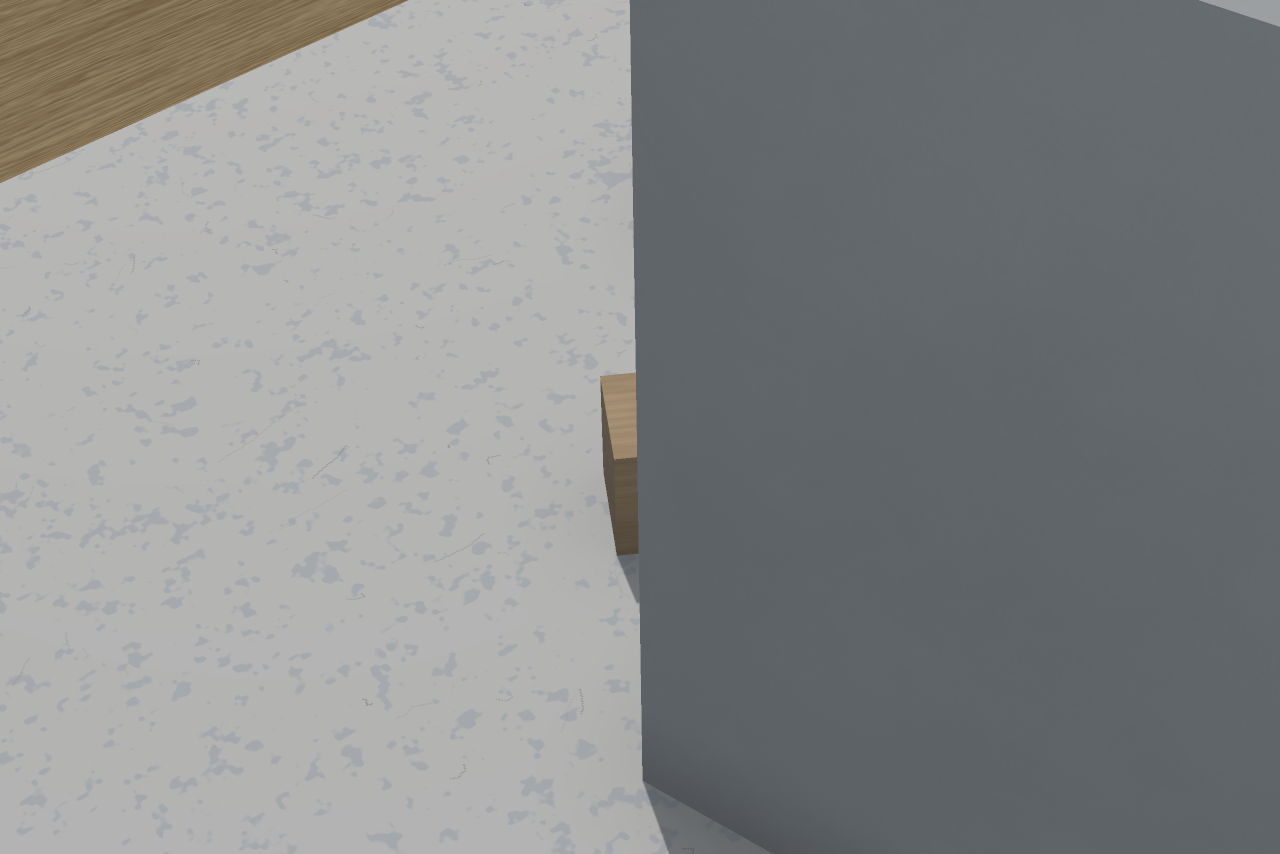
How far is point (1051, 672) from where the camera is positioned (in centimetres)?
46.6

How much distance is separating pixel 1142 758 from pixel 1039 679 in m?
0.03

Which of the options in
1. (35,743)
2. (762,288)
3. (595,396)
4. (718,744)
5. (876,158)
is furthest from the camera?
(595,396)

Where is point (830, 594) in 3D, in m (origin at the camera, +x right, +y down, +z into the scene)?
(0.047, 0.041, 0.497)

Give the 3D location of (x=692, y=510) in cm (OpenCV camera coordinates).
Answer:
(1.3, 2.1, 50.9)

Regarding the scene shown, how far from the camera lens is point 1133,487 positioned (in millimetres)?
415

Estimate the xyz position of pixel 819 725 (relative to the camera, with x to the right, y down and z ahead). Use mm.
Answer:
(47, 78, 534)

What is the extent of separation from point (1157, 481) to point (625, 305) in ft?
1.21

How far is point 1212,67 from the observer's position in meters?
0.34

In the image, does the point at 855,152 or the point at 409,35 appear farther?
the point at 409,35

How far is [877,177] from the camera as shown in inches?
15.93

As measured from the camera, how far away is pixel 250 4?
7.612 ft

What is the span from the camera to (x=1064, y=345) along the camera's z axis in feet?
1.32

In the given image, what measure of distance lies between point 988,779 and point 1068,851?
2.6 cm

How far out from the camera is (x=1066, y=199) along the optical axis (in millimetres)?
380

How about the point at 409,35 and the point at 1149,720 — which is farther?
the point at 409,35

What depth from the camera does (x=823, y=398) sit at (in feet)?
1.49

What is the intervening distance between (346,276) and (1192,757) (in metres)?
0.41

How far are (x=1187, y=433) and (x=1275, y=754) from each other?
0.09 m

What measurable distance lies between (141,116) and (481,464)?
1.58 m

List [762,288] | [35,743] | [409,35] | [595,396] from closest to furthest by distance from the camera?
[762,288]
[35,743]
[595,396]
[409,35]

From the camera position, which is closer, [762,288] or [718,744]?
[762,288]

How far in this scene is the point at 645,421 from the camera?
0.50 m
